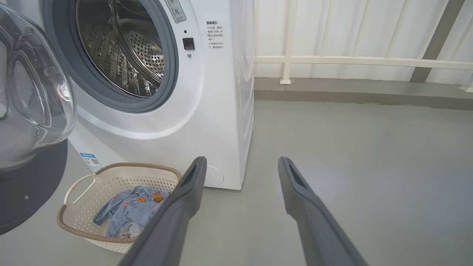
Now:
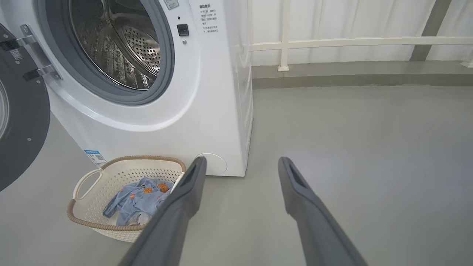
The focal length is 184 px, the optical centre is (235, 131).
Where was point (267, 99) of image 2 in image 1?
[268, 111]
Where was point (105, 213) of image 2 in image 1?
[95, 220]
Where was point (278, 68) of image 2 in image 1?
[280, 81]
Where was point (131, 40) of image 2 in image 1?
[136, 46]
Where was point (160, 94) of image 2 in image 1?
[162, 102]
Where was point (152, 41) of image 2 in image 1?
[157, 48]
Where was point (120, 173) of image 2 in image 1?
[114, 179]
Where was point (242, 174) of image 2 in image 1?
[239, 187]
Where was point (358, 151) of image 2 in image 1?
[357, 170]
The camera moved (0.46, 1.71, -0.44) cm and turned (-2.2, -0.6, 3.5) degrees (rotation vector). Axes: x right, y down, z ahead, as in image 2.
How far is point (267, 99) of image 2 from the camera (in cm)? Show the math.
In image 1: (268, 111)
Lens distortion: small
Corrected for the turn = (268, 111) rotated by (2.2, 0.6, -3.5) degrees = (269, 102)
Parallax in y = 102 - 99 = 3 px, too small to triangulate
Depth by eye: about 103.6 cm
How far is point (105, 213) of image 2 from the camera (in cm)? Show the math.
In image 1: (95, 220)
Lens distortion: small
Corrected for the turn = (95, 220) rotated by (2.2, 0.6, -3.5) degrees = (106, 219)
Parallax in y = 219 - 213 = 6 px, too small to triangulate
Depth by eye: about 50.2 cm
